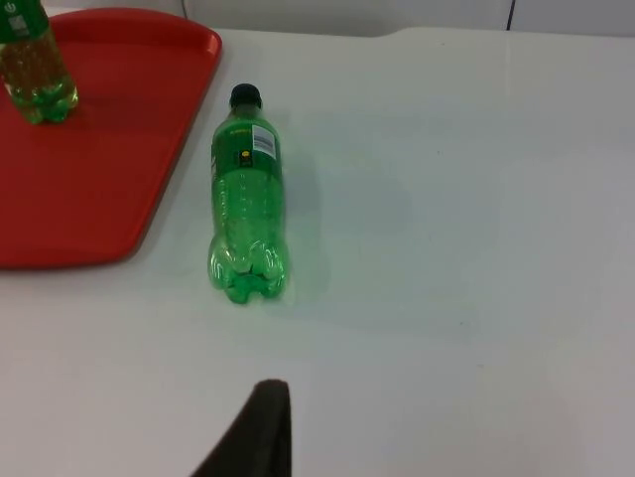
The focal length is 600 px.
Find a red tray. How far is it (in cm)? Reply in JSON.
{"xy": [82, 181], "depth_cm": 57.3}
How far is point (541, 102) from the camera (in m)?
0.623
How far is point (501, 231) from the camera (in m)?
0.513
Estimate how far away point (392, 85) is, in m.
0.654
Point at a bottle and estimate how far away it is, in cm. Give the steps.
Pixel: (248, 260)
Endpoints: (212, 193), (283, 193)
Size in the image = 283 - 212 = 71 px
Actual size ≈ 5.7 cm
Depth = focal length * actual size / size in the image = 600 * 5.7 / 71 = 48.2 cm
